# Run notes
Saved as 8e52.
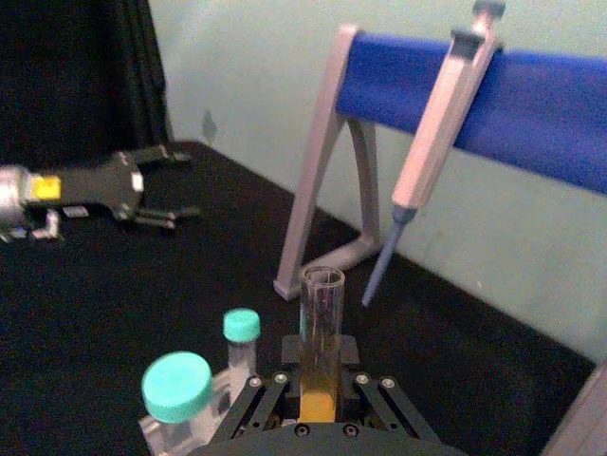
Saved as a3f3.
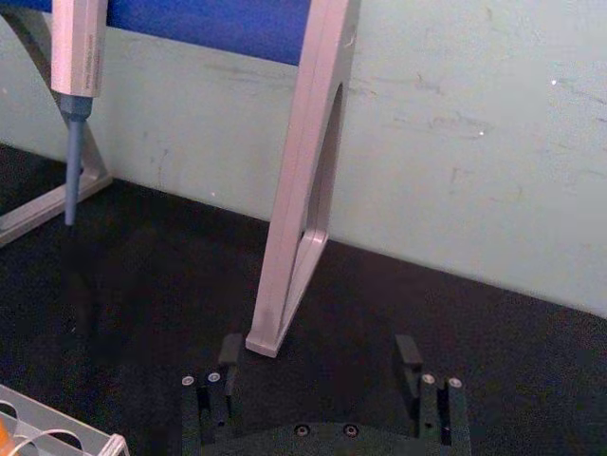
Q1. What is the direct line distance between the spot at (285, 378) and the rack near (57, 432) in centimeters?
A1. ~15.2 cm

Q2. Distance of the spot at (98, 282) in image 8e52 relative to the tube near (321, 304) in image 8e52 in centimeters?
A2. Approximately 38.9 cm.

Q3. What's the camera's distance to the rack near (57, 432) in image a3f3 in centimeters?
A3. Estimated at 16.3 cm.

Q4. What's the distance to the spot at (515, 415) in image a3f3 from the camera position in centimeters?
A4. Approximately 28.0 cm.

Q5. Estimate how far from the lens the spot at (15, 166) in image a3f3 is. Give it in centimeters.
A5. The depth is 46.3 cm.

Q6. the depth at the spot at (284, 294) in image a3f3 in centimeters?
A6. Looks like 26.8 cm.

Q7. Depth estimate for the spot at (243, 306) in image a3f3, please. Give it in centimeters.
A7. Roughly 33.0 cm.

